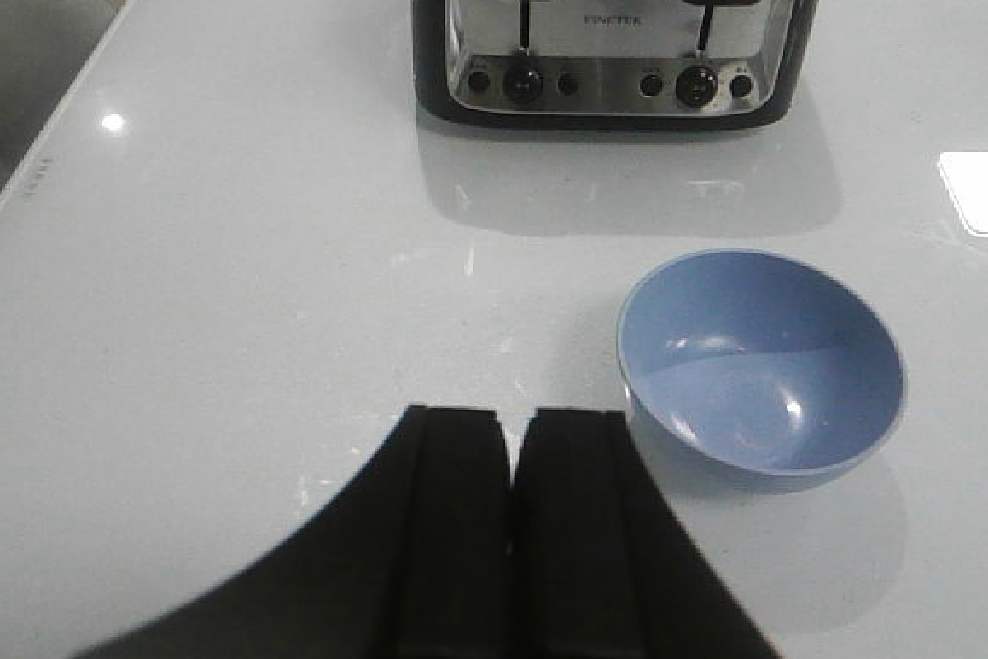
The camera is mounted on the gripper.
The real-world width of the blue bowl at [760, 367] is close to 13.2cm.
